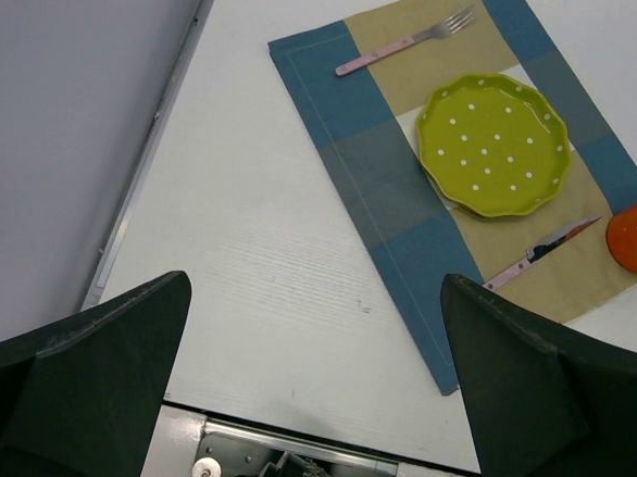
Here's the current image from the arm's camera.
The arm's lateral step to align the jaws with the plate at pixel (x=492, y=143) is 205 millimeters to the right.
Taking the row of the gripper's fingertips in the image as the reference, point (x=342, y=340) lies below it.
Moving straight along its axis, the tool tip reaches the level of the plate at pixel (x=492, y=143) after 339 millimeters.
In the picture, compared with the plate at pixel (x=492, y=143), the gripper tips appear lower.
